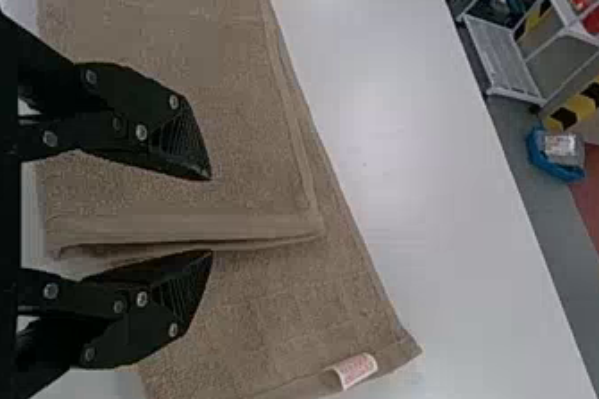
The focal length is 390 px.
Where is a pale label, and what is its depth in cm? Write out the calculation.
Pixel: (354, 369)
Edge pixels: (339, 378), (373, 358)
Size in pixels = sqrt((373 - 339)**2 + (378 - 358)**2) = 39 px
True size ~ 2.4 cm
Depth = focal length * true size / size in pixels = 390 * 2.4 / 39 = 24.0 cm
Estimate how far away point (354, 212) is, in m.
0.316
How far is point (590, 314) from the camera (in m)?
1.654
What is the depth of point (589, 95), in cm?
196.5
